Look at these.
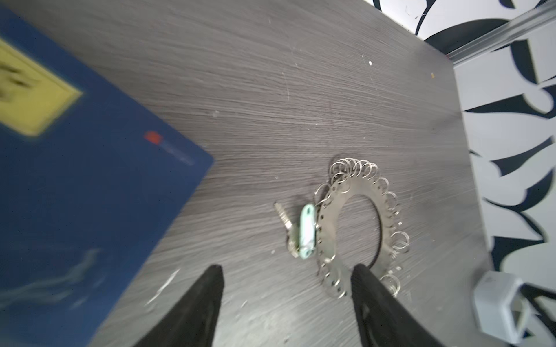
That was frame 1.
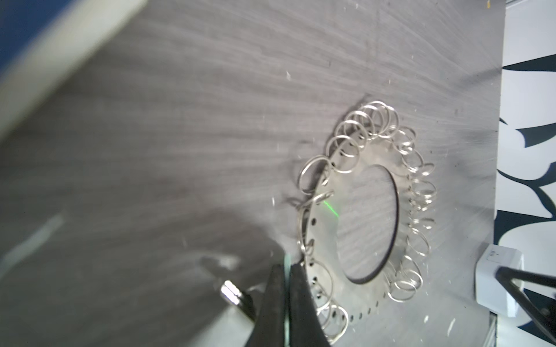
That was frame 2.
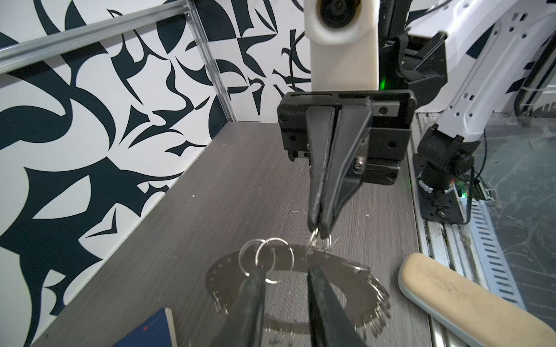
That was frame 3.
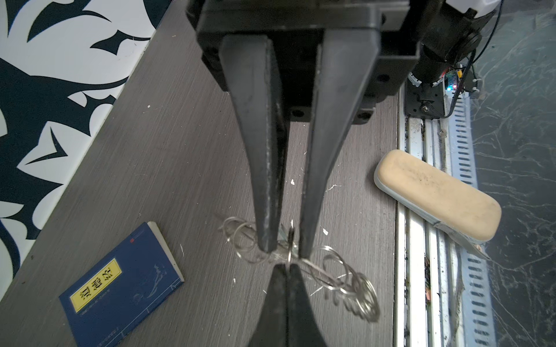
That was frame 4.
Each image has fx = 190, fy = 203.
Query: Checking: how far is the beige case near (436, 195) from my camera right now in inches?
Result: 11.8 inches
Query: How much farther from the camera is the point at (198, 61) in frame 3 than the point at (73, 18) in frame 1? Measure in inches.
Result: 25.1 inches
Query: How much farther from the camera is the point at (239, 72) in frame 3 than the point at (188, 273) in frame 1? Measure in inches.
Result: 26.1 inches
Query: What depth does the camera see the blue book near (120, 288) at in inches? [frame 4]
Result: 13.5 inches
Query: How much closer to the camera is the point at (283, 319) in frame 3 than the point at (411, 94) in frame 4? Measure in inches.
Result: 2.5 inches
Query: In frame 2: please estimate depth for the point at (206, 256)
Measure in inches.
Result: 3.3 inches
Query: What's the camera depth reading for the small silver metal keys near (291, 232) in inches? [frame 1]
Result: 7.4 inches
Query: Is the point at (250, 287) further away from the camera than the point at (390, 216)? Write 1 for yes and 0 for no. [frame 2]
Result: 0
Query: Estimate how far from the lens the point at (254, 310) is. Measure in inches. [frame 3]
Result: 2.7 inches
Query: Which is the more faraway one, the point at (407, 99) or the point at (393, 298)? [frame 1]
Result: the point at (407, 99)
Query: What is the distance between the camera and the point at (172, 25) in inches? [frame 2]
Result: 2.8 inches
